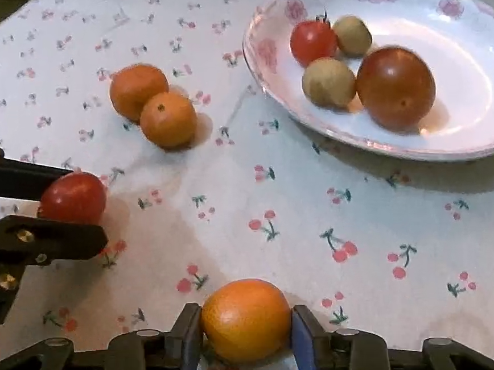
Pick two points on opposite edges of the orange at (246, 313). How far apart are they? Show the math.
Actual span ≈ 2.9 cm
Opposite edges: (246, 279), (246, 364)
Span in the image = 364 - 279 = 85 px
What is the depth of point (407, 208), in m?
0.191
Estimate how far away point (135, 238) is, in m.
0.197
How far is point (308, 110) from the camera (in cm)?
22.0
